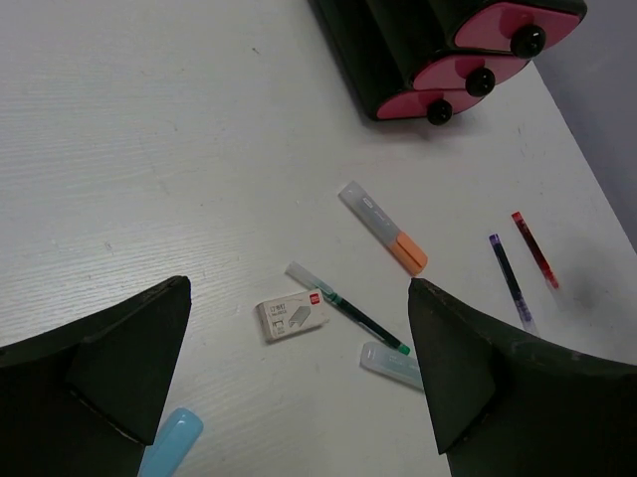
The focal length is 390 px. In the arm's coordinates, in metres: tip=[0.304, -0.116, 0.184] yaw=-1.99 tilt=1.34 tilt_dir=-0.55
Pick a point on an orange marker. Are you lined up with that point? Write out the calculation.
Orange marker: at (356, 199)
Spot straight below the gripper: (196, 349)
Offset right in the image ≈ 0.138 m
Offset up in the image ≈ 0.157 m
Image right, in the arm's axes = (cos(yaw), sin(yaw)) = (cos(-1.99), sin(-1.99)) = (-0.407, -0.913)
Image up, in the arm's axes = (-sin(yaw), cos(yaw)) = (0.913, -0.407)
Move = offset right * image right + offset up * image up = 0.138 * (-0.407, -0.913) + 0.157 * (0.913, -0.407) = (0.087, -0.190) m
Goal = tip + move = (0.304, -0.116) + (0.087, -0.190) = (0.391, -0.306) m
Length of the move = sqrt(0.087^2 + (-0.190)^2) = 0.209 m
Lined up (within 0.02 m)? 0.209 >= 0.02, so no
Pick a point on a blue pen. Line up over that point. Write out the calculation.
Blue pen: at (516, 293)
Spot straight below the gripper: (196, 349)
Offset right in the image ≈ 0.369 m
Offset up in the image ≈ 0.091 m
Image right, in the arm's axes = (cos(yaw), sin(yaw)) = (cos(-1.99), sin(-1.99)) = (-0.407, -0.913)
Image up, in the arm's axes = (-sin(yaw), cos(yaw)) = (0.913, -0.407)
Move = offset right * image right + offset up * image up = 0.369 * (-0.407, -0.913) + 0.091 * (0.913, -0.407) = (-0.067, -0.374) m
Goal = tip + move = (0.304, -0.116) + (-0.067, -0.374) = (0.237, -0.490) m
Length of the move = sqrt((-0.067)^2 + (-0.374)^2) = 0.380 m
Already lined up (within 0.02 m)? 0.380 >= 0.02, so no
